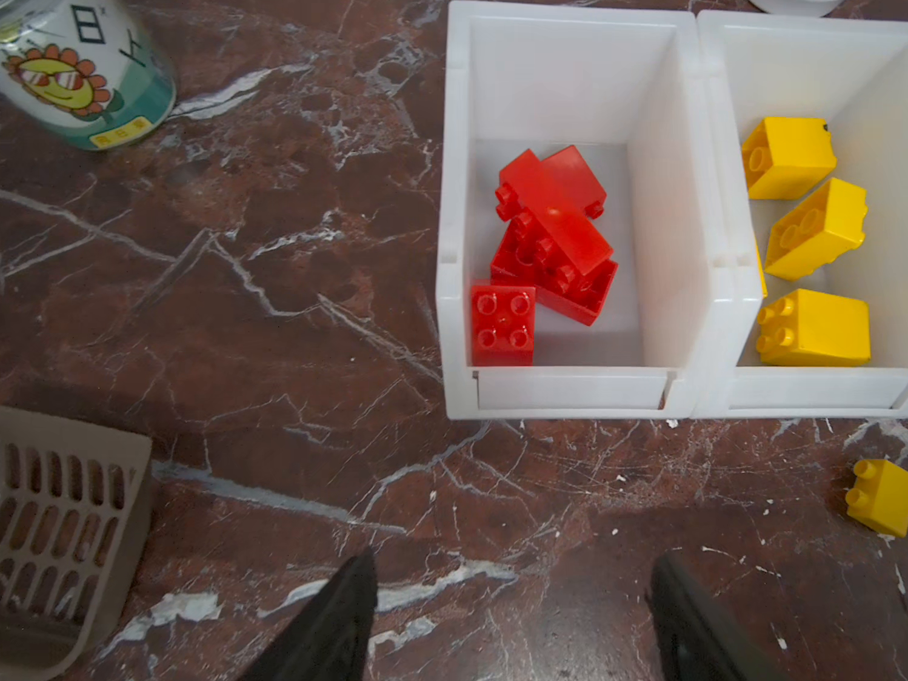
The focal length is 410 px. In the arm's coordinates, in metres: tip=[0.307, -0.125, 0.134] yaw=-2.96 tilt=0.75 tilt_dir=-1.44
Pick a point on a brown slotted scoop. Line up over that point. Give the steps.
Brown slotted scoop: pixel (39, 537)
Where the gripper would land: (495, 520)
Gap right in the image ≈ -0.229 m
Gap up in the image ≈ -0.006 m
Image right, in the arm's axes = (cos(yaw), sin(yaw)) = (cos(-2.96), sin(-2.96)) = (-0.984, -0.181)
Image up, in the arm's axes = (-sin(yaw), cos(yaw)) = (0.181, -0.984)
Move = gap right * image right + gap up * image up = -0.229 * (-0.984, -0.181) + (-0.006) * (0.181, -0.984) = (0.224, 0.047) m
New position = tip + move = (0.307, -0.125) + (0.224, 0.047) = (0.531, -0.078) m
Distance to move = sqrt(0.224^2 + 0.047^2) = 0.229 m
Lined up already (within 0.02 m)? 0.229 >= 0.02, so no
